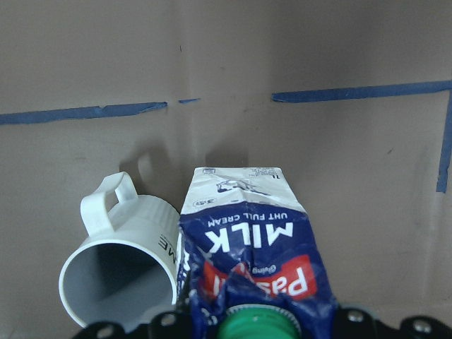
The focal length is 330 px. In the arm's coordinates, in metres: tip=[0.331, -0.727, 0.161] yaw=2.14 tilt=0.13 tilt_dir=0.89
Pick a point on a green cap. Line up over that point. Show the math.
Green cap: pixel (256, 327)
Spot straight below the gripper: (234, 194)
Offset right in the image: about -0.002 m
Offset up in the image: about 0.011 m (as if seen from straight overhead; perspective puts the point's pixel below the landing spot)
Image right, in the arm's axes = (cos(yaw), sin(yaw)) = (cos(2.14), sin(2.14)) = (-0.539, 0.842)
Image up, in the arm's axes = (-sin(yaw), cos(yaw)) = (-0.842, -0.539)
Move = offset right * image right + offset up * image up = -0.002 * (-0.539, 0.842) + 0.011 * (-0.842, -0.539) = (-0.008, -0.008) m
New position = tip + move = (0.331, -0.727) + (-0.008, -0.008) = (0.323, -0.735) m
Length of the move = sqrt((-0.008)^2 + (-0.008)^2) = 0.011 m
Already lined up (within 0.02 m)? 0.011 < 0.02, so yes
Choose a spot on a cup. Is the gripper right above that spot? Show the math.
Cup: pixel (123, 271)
Spot straight below the gripper: (234, 194)
Offset right in the image: about -0.105 m
Offset up in the image: about -0.064 m
Image right, in the arm's axes = (cos(yaw), sin(yaw)) = (cos(2.14), sin(2.14)) = (-0.539, 0.842)
Image up, in the arm's axes = (-sin(yaw), cos(yaw)) = (-0.842, -0.539)
Move = offset right * image right + offset up * image up = -0.105 * (-0.539, 0.842) + (-0.064) * (-0.842, -0.539) = (0.110, -0.054) m
New position = tip + move = (0.331, -0.727) + (0.110, -0.054) = (0.441, -0.781) m
Length of the move = sqrt(0.110^2 + (-0.054)^2) = 0.123 m
Lined up (within 0.02 m)? 0.123 >= 0.02, so no
